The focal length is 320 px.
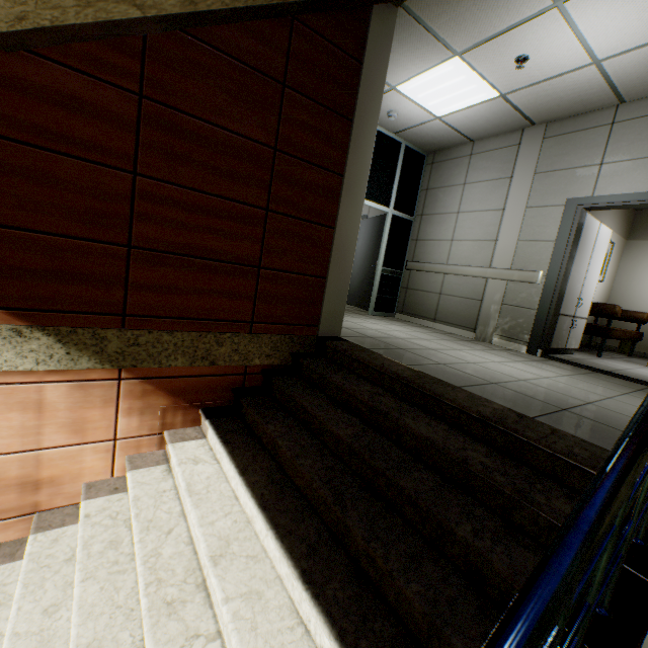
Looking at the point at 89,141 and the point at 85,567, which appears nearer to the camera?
the point at 85,567

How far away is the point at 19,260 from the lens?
2021 millimetres

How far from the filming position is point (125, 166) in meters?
2.21

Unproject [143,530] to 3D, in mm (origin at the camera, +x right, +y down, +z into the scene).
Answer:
(-1094, 1247, 1961)

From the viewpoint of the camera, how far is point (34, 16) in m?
1.61

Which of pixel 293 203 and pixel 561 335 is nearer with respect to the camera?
pixel 293 203

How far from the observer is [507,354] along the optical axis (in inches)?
169

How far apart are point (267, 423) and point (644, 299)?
30.4 feet

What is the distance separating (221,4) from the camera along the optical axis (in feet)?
6.82

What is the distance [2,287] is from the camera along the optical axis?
2.00m

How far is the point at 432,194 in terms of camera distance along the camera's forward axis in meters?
6.23

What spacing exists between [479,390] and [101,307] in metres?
2.79

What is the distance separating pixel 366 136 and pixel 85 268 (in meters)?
2.69

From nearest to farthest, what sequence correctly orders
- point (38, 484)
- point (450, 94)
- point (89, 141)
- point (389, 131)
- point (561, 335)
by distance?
point (89, 141)
point (38, 484)
point (450, 94)
point (561, 335)
point (389, 131)

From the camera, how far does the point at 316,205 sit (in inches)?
121

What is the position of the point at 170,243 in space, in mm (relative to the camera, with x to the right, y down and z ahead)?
(-1167, -612, 2465)

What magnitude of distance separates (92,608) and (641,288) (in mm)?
10500

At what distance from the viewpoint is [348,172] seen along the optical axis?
3162mm

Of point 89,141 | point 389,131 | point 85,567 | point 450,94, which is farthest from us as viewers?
point 389,131

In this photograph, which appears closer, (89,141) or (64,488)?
(89,141)

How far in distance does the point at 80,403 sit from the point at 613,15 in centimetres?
548

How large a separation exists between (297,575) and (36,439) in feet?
6.83

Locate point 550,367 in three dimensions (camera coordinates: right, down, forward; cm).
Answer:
(272, 52, 390)
